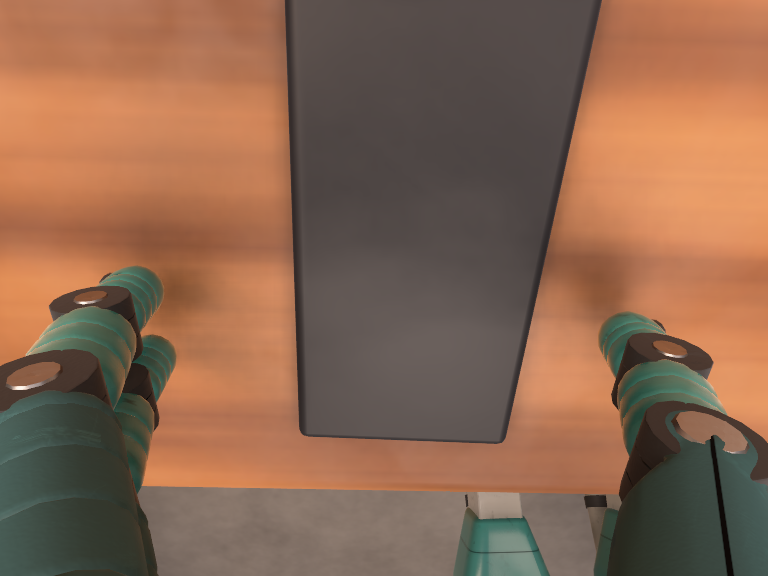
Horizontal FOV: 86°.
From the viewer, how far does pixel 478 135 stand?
0.370ft

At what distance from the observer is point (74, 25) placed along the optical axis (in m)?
0.109

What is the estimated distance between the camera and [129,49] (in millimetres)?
111

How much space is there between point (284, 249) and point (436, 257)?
4.9 centimetres

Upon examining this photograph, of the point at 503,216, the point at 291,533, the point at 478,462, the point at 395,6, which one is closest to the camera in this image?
the point at 395,6

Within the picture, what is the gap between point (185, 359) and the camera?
5.90 inches

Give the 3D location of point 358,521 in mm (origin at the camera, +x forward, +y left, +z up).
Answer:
(1217, 76, -694)

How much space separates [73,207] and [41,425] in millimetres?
98

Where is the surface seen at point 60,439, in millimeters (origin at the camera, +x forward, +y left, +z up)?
(55, 43, -20)

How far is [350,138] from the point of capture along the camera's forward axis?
113 mm

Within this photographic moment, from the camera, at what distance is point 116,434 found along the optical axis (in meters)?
0.063

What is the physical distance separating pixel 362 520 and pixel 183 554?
577 mm

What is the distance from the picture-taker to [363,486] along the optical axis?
0.177m

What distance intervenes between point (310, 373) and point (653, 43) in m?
0.142

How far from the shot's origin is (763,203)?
0.129m

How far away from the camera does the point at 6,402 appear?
61mm

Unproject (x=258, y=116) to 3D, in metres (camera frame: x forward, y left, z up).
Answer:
(0.118, 0.036, 0.049)

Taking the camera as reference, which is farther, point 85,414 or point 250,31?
point 250,31

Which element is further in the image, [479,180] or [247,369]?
[247,369]

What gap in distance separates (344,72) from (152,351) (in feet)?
0.314

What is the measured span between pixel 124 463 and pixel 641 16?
0.502 ft

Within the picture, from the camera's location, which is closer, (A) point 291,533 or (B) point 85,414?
(B) point 85,414

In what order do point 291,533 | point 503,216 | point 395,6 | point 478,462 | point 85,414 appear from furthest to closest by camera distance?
point 291,533
point 478,462
point 503,216
point 395,6
point 85,414
